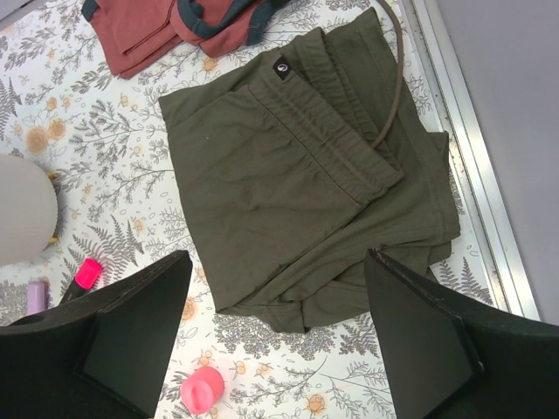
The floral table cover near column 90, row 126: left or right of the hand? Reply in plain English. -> Relative to the gripper, the floral table cover is on the left.
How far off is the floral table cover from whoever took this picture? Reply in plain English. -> The estimated depth of the floral table cover from the camera is 45.8 centimetres.
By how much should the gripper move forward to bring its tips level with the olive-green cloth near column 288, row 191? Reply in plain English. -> Depth-wise, along the approach, the olive-green cloth lies in front of the fingers by 15.5 centimetres.
